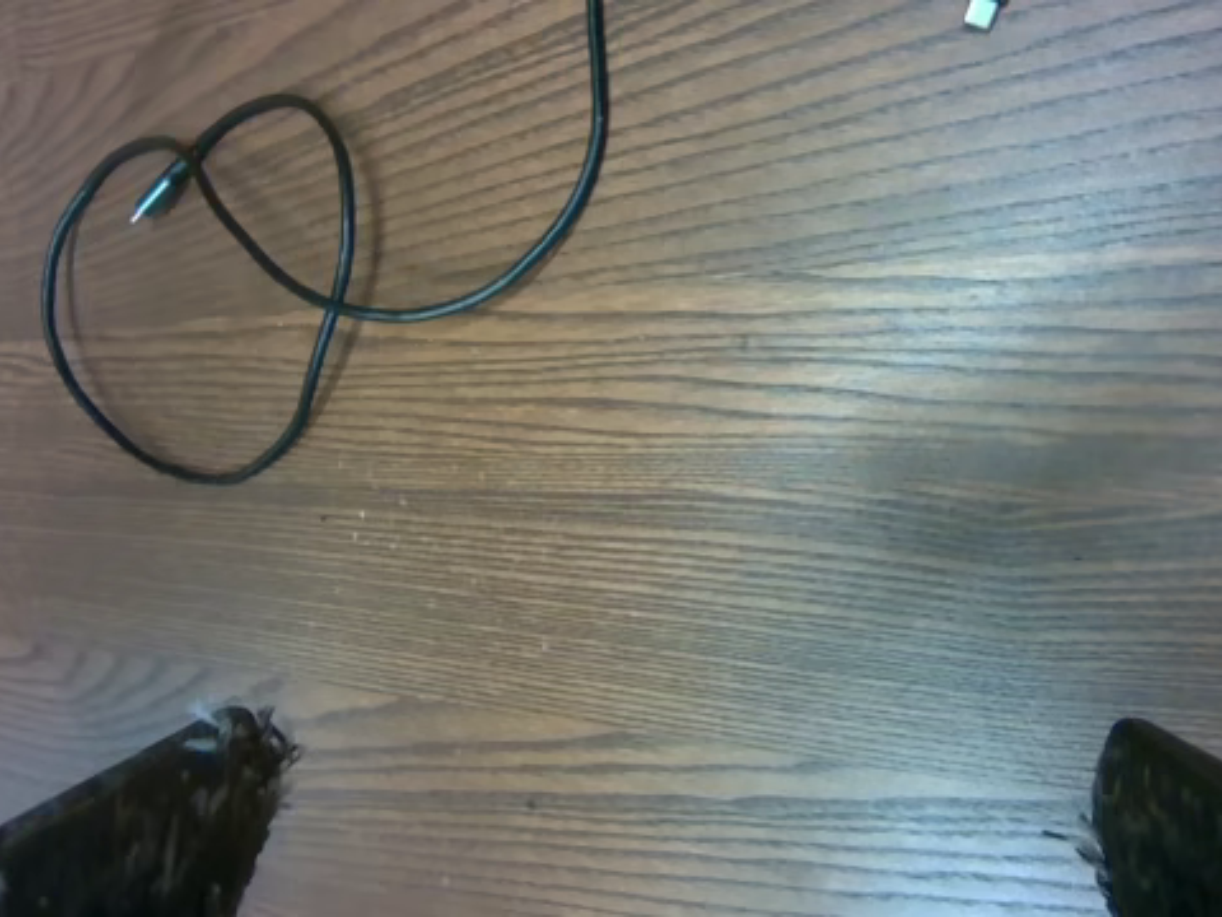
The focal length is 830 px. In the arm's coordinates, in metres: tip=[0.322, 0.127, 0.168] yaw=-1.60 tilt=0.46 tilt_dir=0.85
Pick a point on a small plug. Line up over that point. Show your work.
Small plug: pixel (159, 199)
Where the gripper would land: (903, 490)
Offset right in the picture ≈ -0.321 m
Offset up in the picture ≈ 0.107 m
Picture right, in the arm's axes = (cos(yaw), sin(yaw)) = (cos(-1.60), sin(-1.60)) = (-0.029, -1.000)
Picture up, in the arm's axes = (-sin(yaw), cos(yaw)) = (1.000, -0.029)
Move = offset right × picture right + offset up × picture up = -0.321 × (-0.029, -1.000) + 0.107 × (1.000, -0.029) = (0.116, 0.318) m
New position = tip + move = (0.322, 0.127) + (0.116, 0.318) = (0.438, 0.445) m
Distance to move = √(0.116² + 0.318²) = 0.338 m
Lined up before the move (within 0.02 m)? 0.338 ≥ 0.02, so no
